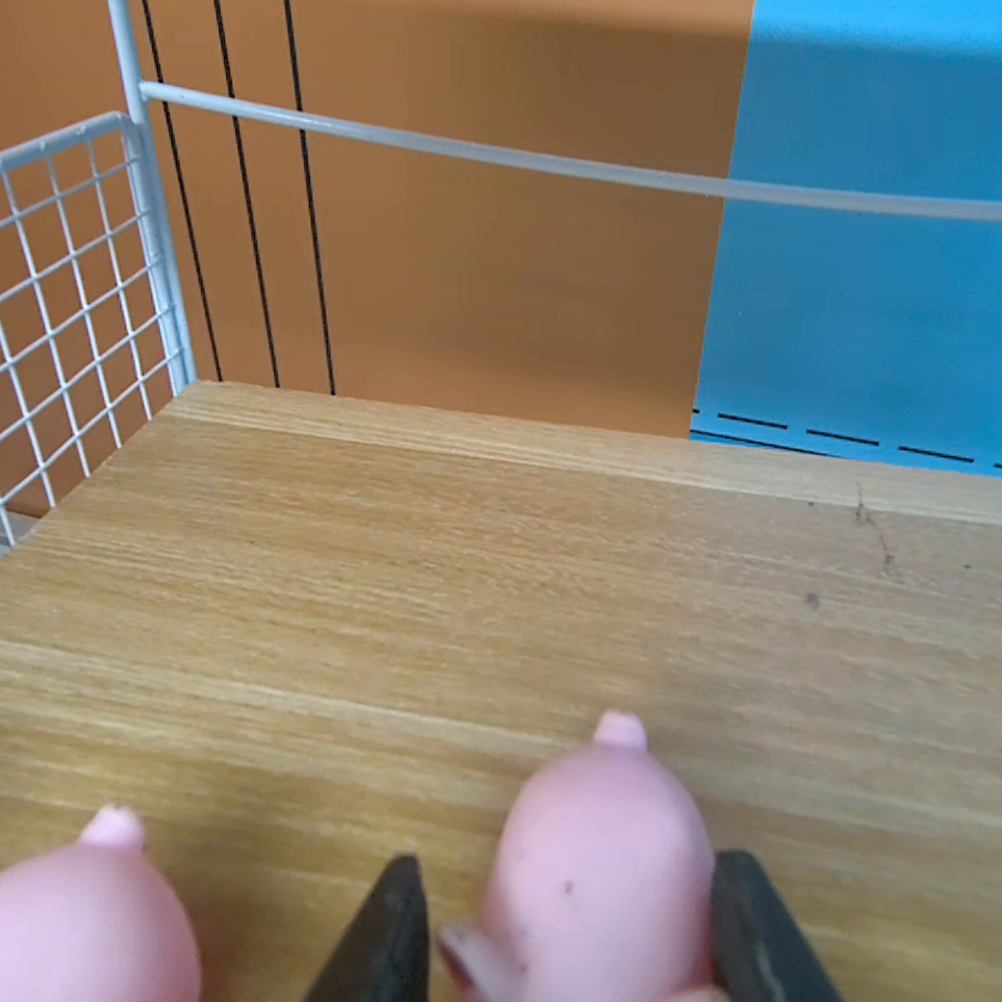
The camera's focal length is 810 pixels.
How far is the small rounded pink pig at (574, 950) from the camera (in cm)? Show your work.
Physical span ~ 2.7 cm
Opposite edges: (448, 966), (708, 935)
Apparent span = sqrt((708 - 448)**2 + (966 - 935)**2) = 262 px
Depth = focal length * physical span / apparent span = 810 * 2.7 / 262 = 8.3 cm
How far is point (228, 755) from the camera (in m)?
0.14
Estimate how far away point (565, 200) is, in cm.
37.2
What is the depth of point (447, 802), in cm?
13.0
